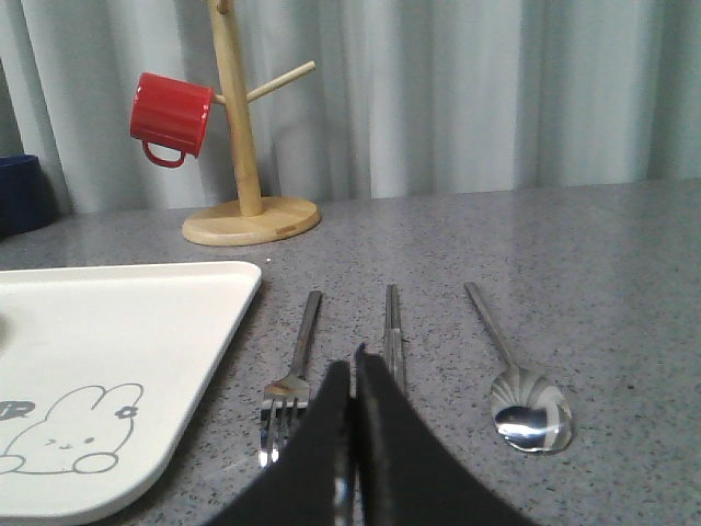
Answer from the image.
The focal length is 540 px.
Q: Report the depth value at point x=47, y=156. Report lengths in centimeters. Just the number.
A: 67.5
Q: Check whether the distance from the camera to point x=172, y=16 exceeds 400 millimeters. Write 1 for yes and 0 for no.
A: 1
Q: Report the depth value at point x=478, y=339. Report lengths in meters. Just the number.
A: 0.339
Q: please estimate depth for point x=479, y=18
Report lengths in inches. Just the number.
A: 23.4
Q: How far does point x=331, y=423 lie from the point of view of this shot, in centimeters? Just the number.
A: 8.6
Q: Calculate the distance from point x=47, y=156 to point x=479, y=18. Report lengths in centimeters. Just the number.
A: 54.0
